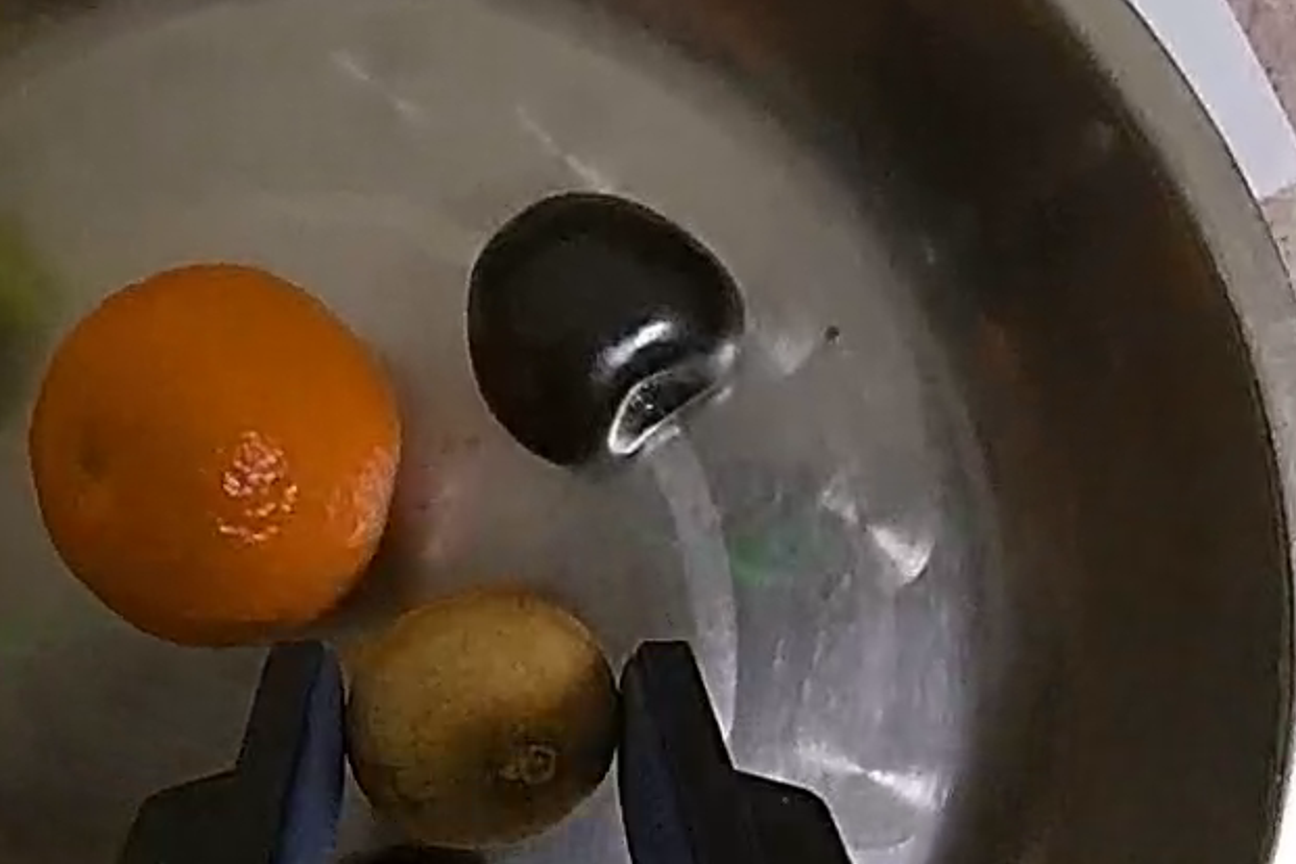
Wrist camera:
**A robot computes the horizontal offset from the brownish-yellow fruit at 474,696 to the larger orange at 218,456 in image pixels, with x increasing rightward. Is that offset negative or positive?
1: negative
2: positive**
1

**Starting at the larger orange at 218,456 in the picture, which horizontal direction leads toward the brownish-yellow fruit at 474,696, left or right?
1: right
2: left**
1

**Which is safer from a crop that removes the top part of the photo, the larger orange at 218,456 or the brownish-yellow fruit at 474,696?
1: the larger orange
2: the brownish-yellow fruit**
2

